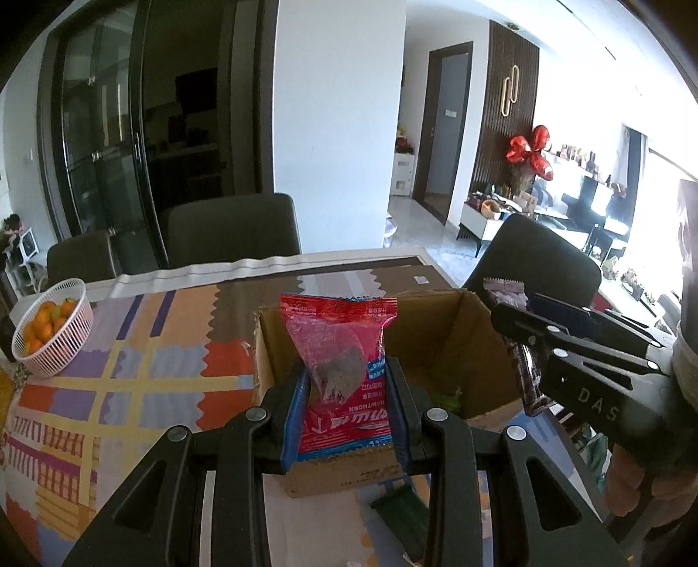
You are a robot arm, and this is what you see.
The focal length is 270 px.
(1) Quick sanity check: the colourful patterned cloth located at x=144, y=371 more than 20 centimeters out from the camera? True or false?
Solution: true
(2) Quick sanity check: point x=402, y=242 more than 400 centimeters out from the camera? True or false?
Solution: false
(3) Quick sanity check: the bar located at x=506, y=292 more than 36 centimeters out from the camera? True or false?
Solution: false
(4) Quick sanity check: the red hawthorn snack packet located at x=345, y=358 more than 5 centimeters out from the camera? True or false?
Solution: true
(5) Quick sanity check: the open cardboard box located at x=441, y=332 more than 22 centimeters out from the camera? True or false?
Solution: true
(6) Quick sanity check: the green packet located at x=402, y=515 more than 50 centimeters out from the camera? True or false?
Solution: false
